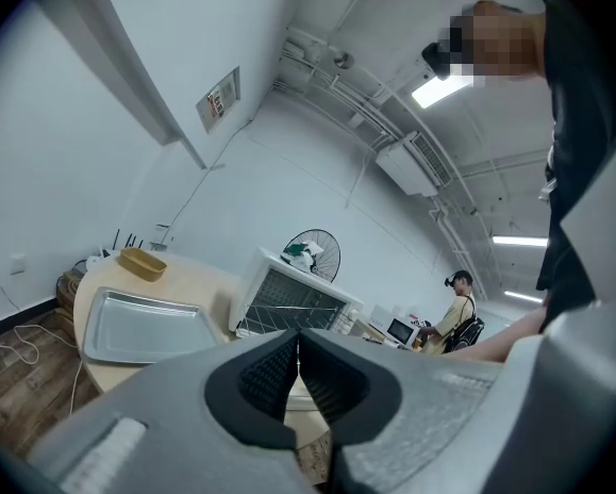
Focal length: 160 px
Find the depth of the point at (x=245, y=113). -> 5.2 feet
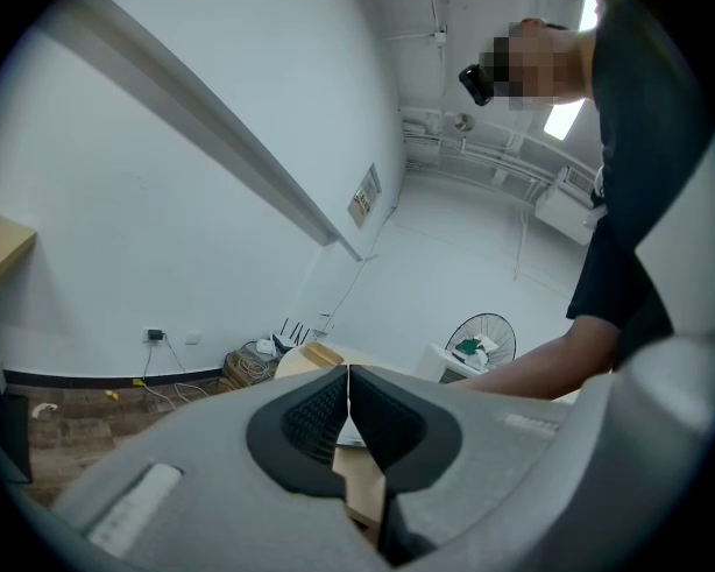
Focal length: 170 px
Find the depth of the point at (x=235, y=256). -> 3.0 feet
